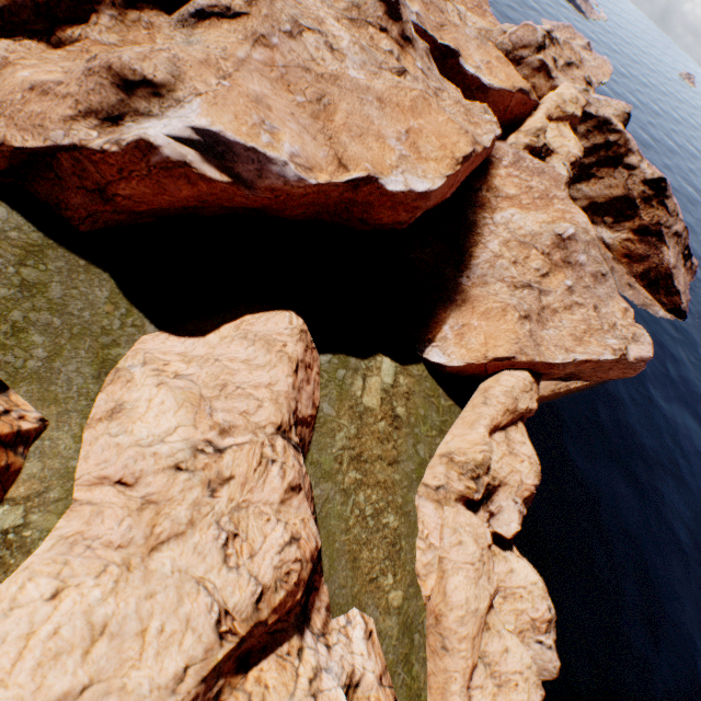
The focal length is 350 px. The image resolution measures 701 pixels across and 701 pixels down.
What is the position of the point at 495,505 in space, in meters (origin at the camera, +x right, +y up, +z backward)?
(9.95, -10.63, -24.03)

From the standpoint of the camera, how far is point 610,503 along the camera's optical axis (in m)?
32.3

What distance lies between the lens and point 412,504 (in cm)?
2217

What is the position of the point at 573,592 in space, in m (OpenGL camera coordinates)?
(17.00, -18.42, -26.73)

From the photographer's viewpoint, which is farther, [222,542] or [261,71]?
[261,71]

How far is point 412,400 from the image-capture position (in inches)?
1013

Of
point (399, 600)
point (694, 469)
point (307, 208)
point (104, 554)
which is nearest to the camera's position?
point (104, 554)

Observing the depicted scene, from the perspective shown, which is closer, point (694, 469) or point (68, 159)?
point (68, 159)

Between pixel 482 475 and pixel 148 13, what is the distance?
109ft

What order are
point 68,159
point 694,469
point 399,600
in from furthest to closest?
point 694,469 > point 399,600 > point 68,159

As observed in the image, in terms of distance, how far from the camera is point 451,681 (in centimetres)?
1762

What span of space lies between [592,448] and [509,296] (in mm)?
17918

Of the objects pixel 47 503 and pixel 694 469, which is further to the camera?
pixel 694 469

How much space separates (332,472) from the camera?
63.8 feet

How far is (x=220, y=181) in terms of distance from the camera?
16.0m

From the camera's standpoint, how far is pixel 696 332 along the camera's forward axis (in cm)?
5666

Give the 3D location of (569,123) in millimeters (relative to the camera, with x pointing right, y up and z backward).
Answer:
(31055, 32300, -49812)

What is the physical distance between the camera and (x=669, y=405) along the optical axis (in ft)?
144

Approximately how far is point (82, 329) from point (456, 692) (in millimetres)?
24596

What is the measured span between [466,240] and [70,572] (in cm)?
3530

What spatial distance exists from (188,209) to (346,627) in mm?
21642

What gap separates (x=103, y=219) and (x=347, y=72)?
739 inches

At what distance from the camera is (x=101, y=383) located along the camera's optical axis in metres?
14.6
